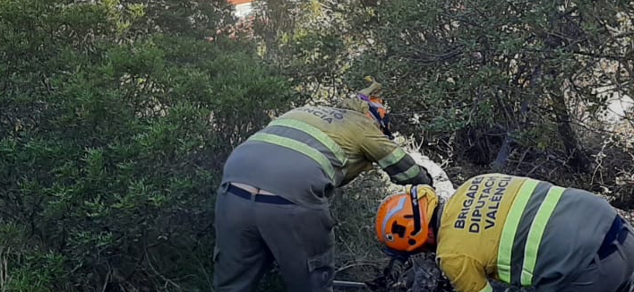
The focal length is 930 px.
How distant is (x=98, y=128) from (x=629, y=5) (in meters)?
3.59

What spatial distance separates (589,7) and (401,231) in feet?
9.27

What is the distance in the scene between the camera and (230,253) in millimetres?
4481

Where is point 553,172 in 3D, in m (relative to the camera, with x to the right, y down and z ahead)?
(1.66, 0.19, 6.39)

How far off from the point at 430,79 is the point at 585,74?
1075 millimetres

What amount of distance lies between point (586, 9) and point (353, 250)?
2.18 meters

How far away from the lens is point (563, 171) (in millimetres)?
6464

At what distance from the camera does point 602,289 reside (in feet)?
12.1

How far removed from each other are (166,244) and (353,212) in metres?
1.11

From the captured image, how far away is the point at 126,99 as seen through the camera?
18.9 feet

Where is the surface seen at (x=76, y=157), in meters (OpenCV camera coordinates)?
(-1.30, 0.06, 5.33)

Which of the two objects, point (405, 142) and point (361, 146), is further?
point (405, 142)

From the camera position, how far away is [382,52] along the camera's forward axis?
266 inches

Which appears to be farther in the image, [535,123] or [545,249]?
[535,123]

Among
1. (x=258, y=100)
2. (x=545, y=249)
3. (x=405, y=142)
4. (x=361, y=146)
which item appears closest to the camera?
(x=545, y=249)

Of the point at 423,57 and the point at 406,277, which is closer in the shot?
the point at 406,277

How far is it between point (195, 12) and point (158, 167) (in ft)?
11.0

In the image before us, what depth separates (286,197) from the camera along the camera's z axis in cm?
432

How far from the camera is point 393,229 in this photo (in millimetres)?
3814

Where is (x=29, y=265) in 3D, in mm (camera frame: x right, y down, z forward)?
(-1432, 602, 4963)

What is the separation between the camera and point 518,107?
6167 millimetres

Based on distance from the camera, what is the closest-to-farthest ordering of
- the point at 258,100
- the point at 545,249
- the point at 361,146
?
the point at 545,249 < the point at 361,146 < the point at 258,100

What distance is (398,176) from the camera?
467 cm
